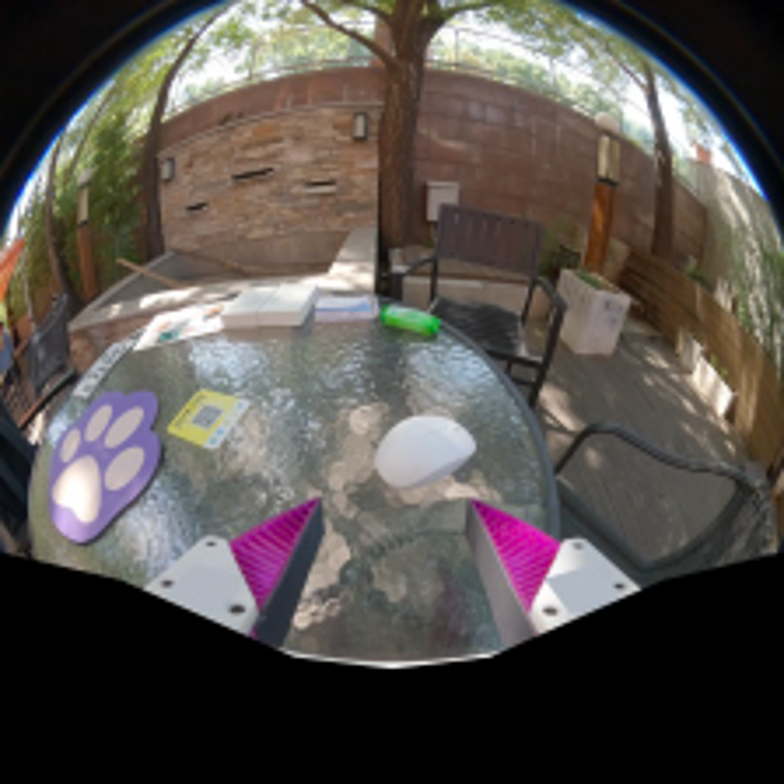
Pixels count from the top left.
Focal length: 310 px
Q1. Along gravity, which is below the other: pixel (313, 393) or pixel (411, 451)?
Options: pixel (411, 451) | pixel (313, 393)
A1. pixel (313, 393)

